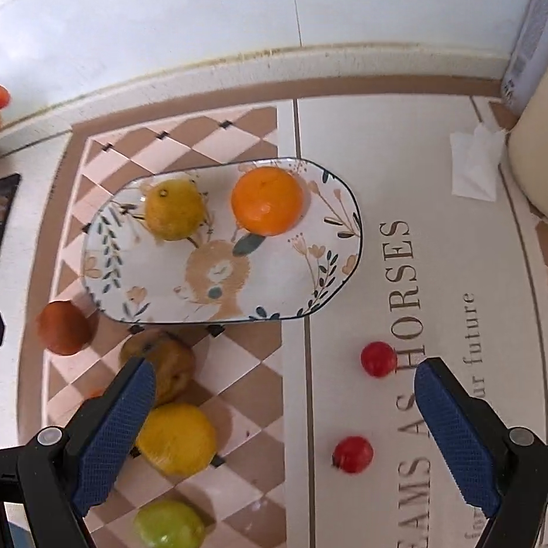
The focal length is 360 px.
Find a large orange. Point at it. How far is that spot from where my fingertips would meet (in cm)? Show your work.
Where the fingertips would meet: at (287, 362), depth ≈ 12.9 cm
Large orange: at (268, 193), depth ≈ 30.1 cm
Forward = object depth − fingertip depth = 30.1 − 12.9 = 17.2 cm
Right of the fingertips ≈ -1.4 cm
Down from the fingertips ≈ -9.4 cm
Distance = √(forward² + right² + down²) = √(17.2² + (-1.4)² + (-9.4)²) = 19.7 cm
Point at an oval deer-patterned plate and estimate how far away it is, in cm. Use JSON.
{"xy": [222, 275], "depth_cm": 33.2}
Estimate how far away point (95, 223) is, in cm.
35.0
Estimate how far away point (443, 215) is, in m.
0.334
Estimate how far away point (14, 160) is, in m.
0.459
